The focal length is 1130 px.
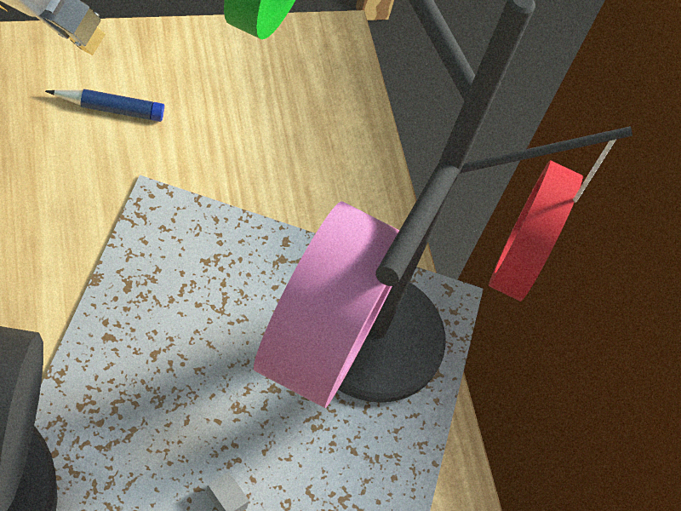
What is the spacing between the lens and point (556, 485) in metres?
1.370

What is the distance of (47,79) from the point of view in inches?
38.18

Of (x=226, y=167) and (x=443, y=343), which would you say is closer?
(x=443, y=343)

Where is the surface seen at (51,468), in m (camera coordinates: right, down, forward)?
(-0.195, 0.144, 0.761)

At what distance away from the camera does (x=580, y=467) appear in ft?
4.272

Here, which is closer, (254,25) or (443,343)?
(254,25)

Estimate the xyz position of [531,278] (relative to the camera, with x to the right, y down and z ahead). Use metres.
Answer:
(0.126, 0.015, 0.742)

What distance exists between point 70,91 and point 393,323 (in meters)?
0.337

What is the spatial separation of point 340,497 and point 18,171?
371 millimetres

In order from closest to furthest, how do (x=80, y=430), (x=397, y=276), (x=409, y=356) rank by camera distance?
1. (x=397, y=276)
2. (x=80, y=430)
3. (x=409, y=356)

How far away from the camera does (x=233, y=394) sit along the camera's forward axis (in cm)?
84.7

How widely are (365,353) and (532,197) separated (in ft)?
0.581

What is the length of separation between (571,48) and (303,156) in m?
1.377

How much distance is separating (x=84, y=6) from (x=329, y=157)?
11.83 inches

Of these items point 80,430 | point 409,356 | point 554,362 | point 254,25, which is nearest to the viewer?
point 254,25

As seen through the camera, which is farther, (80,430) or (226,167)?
(226,167)

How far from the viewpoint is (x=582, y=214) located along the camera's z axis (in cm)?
124.2

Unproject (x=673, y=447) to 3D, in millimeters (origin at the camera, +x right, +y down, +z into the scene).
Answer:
(324, 187, 1097)

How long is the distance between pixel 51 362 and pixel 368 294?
0.319m

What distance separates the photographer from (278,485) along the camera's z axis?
2.680ft

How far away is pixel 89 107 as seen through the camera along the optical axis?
0.954m

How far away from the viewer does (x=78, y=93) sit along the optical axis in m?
0.951

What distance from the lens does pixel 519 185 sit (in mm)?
1400
